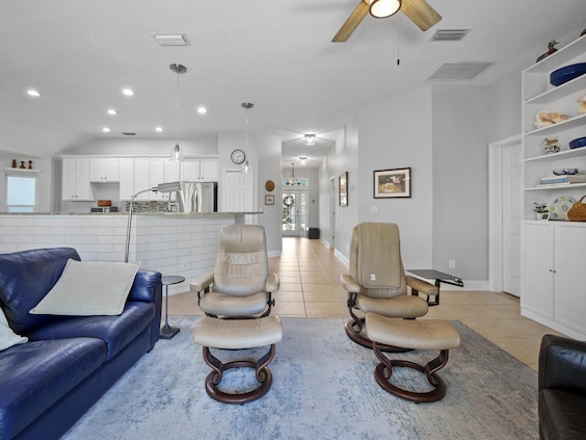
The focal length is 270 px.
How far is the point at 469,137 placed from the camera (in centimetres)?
386

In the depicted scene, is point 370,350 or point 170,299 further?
point 170,299

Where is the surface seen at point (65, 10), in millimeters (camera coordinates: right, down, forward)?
(-1984, -1822, 2185)

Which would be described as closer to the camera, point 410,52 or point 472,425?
point 472,425

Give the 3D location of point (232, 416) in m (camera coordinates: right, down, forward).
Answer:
(-0.35, 1.10, 1.54)

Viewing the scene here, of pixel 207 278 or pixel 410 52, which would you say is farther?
pixel 410 52

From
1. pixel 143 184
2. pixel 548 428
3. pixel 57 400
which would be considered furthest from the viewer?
pixel 143 184

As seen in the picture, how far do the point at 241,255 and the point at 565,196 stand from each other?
3421 millimetres

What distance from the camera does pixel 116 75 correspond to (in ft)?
11.0

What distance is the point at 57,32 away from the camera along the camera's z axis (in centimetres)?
246

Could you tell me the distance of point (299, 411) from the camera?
1598 mm

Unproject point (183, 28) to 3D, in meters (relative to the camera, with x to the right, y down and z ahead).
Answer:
(-1.06, -1.84, 2.46)

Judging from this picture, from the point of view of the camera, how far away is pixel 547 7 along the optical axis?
2332 millimetres

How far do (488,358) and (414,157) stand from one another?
268cm

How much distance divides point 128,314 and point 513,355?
2.98m

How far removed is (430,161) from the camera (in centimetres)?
385

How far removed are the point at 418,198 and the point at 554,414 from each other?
3.19 meters

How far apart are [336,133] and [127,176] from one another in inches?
198

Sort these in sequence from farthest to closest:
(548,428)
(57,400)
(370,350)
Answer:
(370,350)
(57,400)
(548,428)

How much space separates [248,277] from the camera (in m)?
2.57

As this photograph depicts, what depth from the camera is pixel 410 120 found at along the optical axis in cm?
400

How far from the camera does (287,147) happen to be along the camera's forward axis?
7541mm

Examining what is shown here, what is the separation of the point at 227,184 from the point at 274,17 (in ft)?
13.3
